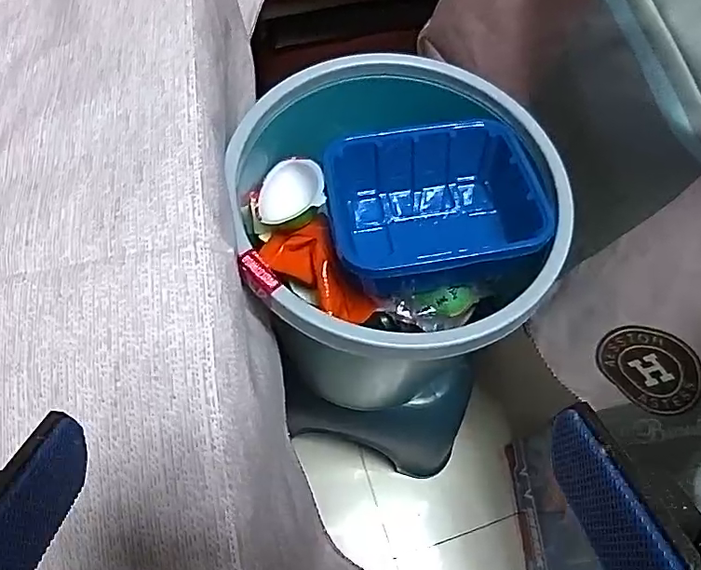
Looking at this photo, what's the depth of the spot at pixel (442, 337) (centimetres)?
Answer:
Estimated at 32.0 centimetres.
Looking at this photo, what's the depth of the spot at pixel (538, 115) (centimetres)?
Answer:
Estimated at 45.3 centimetres.
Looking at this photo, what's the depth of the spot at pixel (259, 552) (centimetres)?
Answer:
Estimated at 22.5 centimetres.
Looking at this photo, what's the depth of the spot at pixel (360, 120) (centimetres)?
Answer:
Estimated at 45.8 centimetres.
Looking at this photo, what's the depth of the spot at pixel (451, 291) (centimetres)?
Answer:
Estimated at 40.7 centimetres.
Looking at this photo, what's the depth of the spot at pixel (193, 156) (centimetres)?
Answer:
Estimated at 29.4 centimetres.
